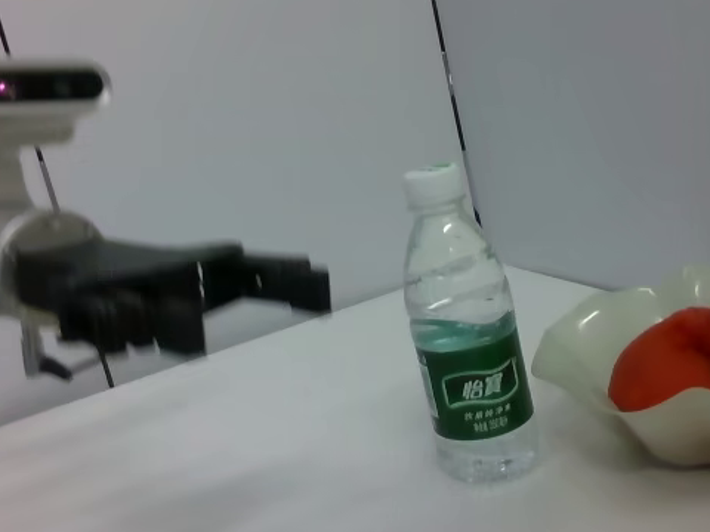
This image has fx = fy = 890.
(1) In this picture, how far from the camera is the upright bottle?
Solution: 48.0 centimeters
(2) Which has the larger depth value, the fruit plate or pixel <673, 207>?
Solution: pixel <673, 207>
